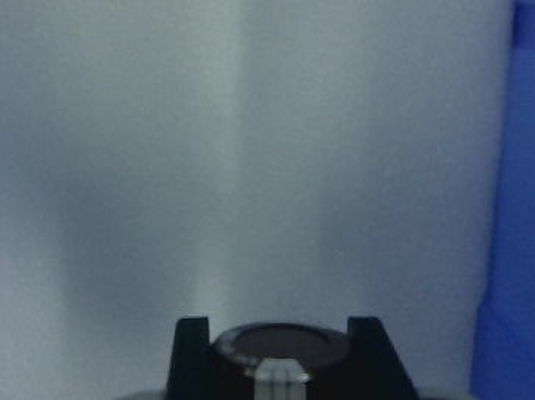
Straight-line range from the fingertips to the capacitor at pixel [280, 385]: 3.7 cm.
